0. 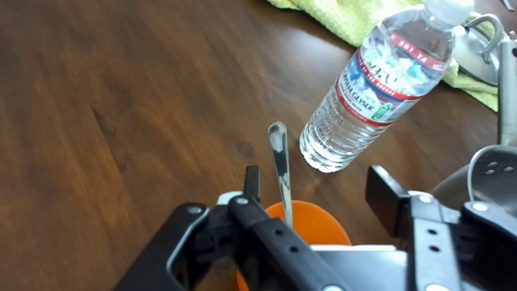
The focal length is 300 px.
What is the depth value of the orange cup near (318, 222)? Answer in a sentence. The depth at the orange cup near (318, 222) is 232mm.
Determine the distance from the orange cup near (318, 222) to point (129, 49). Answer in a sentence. A string stretched from the orange cup near (318, 222) to point (129, 49) would measure 303mm.
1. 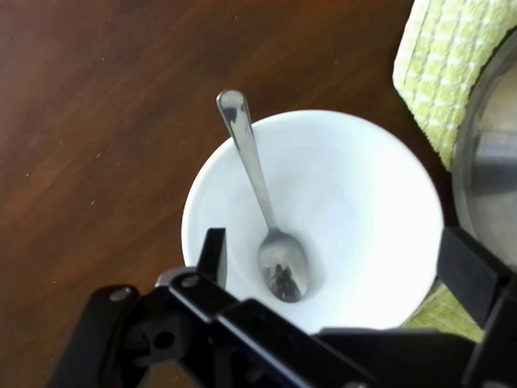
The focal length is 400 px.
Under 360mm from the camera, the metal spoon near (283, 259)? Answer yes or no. yes
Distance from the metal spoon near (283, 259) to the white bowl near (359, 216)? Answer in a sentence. From the white bowl near (359, 216) to the metal spoon near (283, 259) it is 49mm.
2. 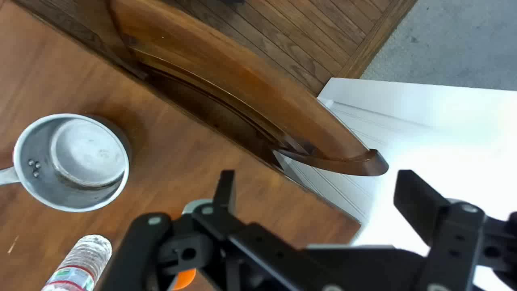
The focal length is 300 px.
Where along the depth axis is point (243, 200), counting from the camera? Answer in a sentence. From where the picture was taken, point (243, 200) is about 604mm away.
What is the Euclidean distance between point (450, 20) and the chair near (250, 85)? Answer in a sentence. Measured in 3D, the distance from point (450, 20) to the chair near (250, 85) is 1490mm.
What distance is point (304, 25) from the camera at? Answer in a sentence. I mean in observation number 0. The camera sees point (304, 25) at a depth of 472mm.
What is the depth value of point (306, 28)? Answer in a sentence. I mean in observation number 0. Point (306, 28) sits 469mm from the camera.
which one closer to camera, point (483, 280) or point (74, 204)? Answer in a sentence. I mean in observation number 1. Of point (483, 280) and point (74, 204), the shallower in depth is point (483, 280).
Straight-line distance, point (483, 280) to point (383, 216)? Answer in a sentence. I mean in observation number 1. The distance from point (483, 280) to point (383, 216) is 84mm.
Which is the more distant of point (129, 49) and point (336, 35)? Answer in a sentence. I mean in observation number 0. Of the pair point (129, 49) and point (336, 35), the one farther out is point (336, 35).
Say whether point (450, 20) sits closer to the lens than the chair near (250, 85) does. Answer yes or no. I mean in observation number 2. no
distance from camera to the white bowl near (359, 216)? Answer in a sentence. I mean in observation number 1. As far as I can tell, the white bowl near (359, 216) is 215mm from the camera.
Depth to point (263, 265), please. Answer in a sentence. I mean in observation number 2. Point (263, 265) is at a depth of 81mm.
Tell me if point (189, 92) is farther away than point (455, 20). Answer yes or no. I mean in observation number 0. yes
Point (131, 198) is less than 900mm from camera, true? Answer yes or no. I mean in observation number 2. yes
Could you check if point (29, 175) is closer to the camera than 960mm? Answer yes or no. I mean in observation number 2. yes
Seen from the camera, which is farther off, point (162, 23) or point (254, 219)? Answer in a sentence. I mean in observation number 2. As for point (162, 23) and point (254, 219), the farther away is point (254, 219).
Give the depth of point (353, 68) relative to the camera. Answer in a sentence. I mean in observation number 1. The distance between the lens and point (353, 68) is 218mm.
